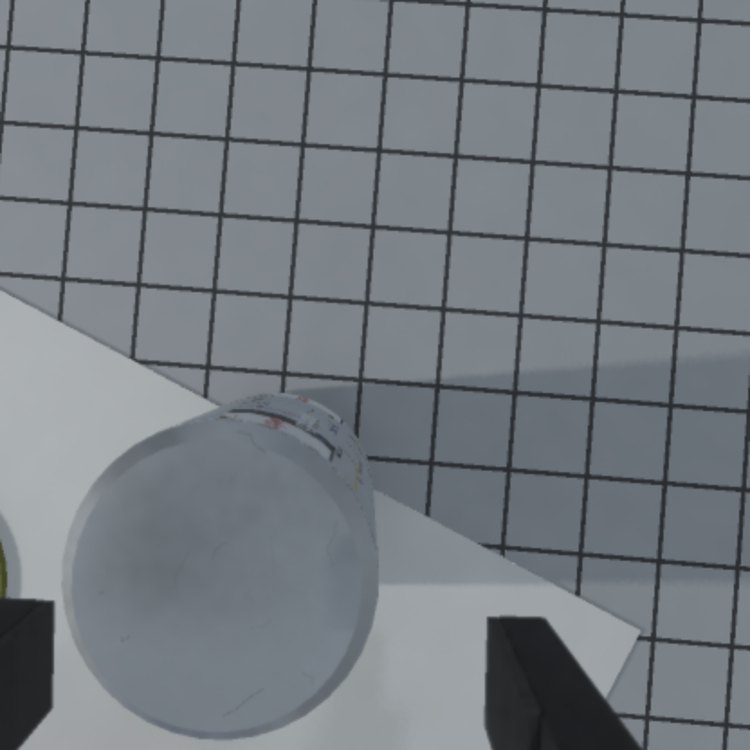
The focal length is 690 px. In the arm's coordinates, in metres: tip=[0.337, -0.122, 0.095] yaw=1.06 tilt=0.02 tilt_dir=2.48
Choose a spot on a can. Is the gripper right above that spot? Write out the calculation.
Can: at (228, 568)
Going straight down, the gripper lands at: (287, 600)
Gap right in the picture: about -0.013 m
Gap up in the picture: about 0.007 m
Picture right, in the arm's axes = (cos(yaw), sin(yaw)) = (cos(1.06), sin(1.06)) = (0.489, 0.872)
Picture up, in the arm's axes = (-sin(yaw), cos(yaw)) = (-0.872, 0.489)
Move = gap right * picture right + gap up * picture up = -0.013 * (0.489, 0.872) + 0.007 * (-0.872, 0.489) = (-0.012, -0.008) m
Goal = tip + move = (0.337, -0.122) + (-0.012, -0.008) = (0.325, -0.130) m
Length of the move = sqrt((-0.012)^2 + (-0.008)^2) = 0.014 m
Lined up (within 0.02 m)? 0.014 < 0.02, so yes
